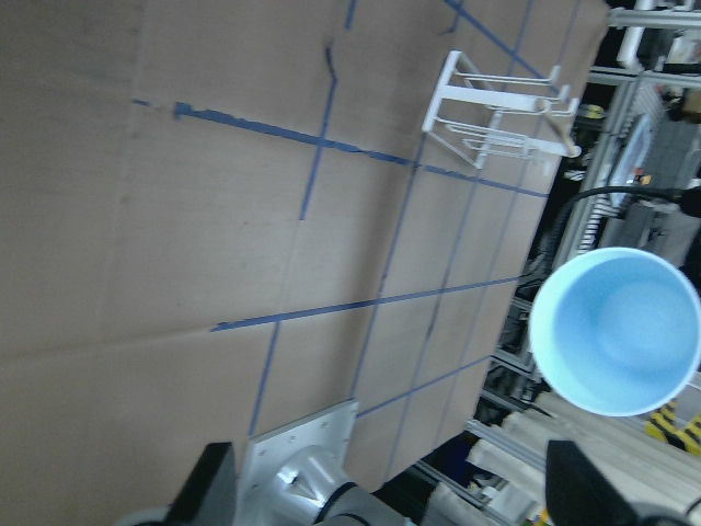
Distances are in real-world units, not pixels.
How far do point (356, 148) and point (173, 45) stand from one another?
0.30 meters

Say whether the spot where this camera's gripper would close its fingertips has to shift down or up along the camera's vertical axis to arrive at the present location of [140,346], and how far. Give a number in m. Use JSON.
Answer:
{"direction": "down", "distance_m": 0.031}

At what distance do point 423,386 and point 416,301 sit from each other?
267 mm

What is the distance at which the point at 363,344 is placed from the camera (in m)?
0.89

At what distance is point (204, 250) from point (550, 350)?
386 millimetres

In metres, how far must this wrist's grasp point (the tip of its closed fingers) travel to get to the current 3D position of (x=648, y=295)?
0.22

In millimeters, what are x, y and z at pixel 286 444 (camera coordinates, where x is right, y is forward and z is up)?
(-109, 800, -288)

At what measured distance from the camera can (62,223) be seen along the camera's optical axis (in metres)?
0.43

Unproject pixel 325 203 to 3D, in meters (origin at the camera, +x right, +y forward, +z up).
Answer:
(-0.040, 0.687, 0.080)

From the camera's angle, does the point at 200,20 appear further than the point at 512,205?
No

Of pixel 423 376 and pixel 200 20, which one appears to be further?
pixel 423 376

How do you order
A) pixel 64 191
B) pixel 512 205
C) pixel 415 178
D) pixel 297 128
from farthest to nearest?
1. pixel 512 205
2. pixel 415 178
3. pixel 297 128
4. pixel 64 191

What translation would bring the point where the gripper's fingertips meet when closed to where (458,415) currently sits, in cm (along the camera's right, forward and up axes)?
(28.0, 127.2, -37.6)

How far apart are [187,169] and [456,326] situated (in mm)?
840

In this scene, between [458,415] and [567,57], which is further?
[458,415]

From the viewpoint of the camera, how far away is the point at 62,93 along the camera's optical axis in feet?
1.30

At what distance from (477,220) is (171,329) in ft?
2.38

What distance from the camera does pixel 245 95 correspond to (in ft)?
1.75

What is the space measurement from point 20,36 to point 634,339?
0.47 metres

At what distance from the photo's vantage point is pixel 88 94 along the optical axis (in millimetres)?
412

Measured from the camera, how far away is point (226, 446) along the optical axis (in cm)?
14.0

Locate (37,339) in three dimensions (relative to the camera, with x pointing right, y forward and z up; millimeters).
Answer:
(-280, 446, -68)

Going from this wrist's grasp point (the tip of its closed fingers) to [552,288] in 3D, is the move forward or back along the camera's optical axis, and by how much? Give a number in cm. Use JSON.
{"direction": "forward", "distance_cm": 13.9}

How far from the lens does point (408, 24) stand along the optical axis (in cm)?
69.6

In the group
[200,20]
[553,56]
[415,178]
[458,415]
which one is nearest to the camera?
[200,20]

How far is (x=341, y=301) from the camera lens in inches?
31.38

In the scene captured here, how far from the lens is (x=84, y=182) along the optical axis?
0.43 m
